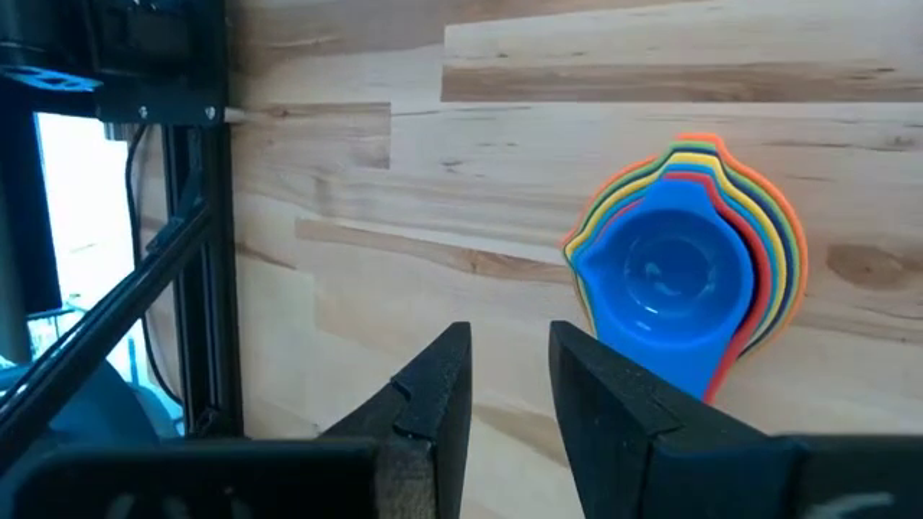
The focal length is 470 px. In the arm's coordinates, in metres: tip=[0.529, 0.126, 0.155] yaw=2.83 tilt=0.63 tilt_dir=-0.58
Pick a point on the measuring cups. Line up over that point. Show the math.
Measuring cups: pixel (685, 281)
Where the gripper would land: (631, 270)
Error right in the image ≈ 0.019 m
Error up in the image ≈ -0.003 m
Image right, in the arm's axes = (cos(yaw), sin(yaw)) = (cos(2.83), sin(2.83)) = (-0.952, 0.307)
Image up, in the arm's axes = (-sin(yaw), cos(yaw)) = (-0.307, -0.952)
Move = error right * image right + error up * image up = 0.019 * (-0.952, 0.307) + (-0.003) * (-0.307, -0.952) = (-0.017, 0.009) m
Goal = tip + move = (0.529, 0.126) + (-0.017, 0.009) = (0.512, 0.135) m
Distance to move = sqrt((-0.017)^2 + 0.009^2) = 0.019 m
Already lined up (within 0.02 m)? 0.019 < 0.02, so yes
